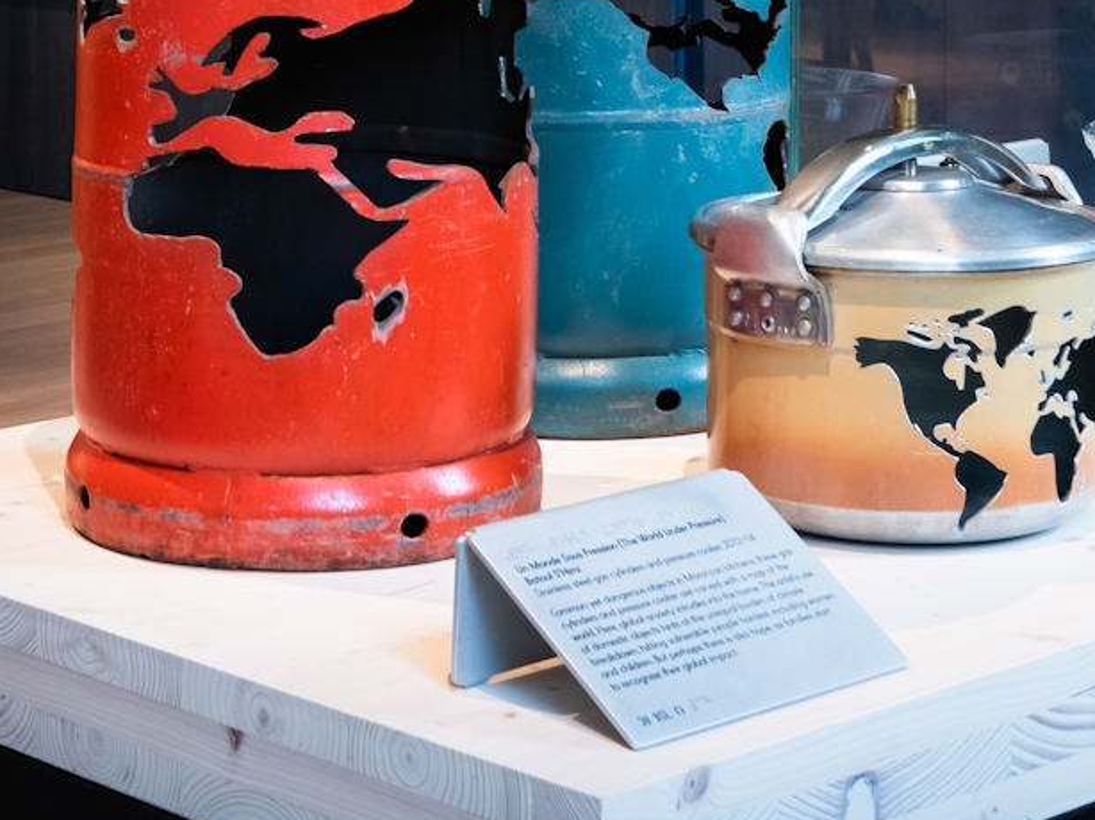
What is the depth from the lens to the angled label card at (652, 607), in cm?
115.2
